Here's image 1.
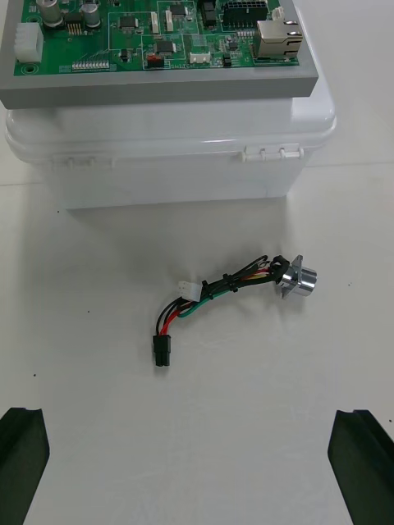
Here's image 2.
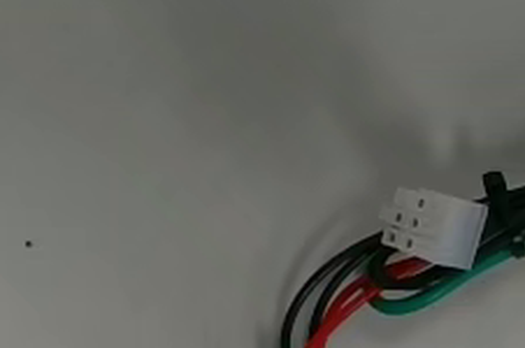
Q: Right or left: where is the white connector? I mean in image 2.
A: Right.
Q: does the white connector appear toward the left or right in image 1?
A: Left.
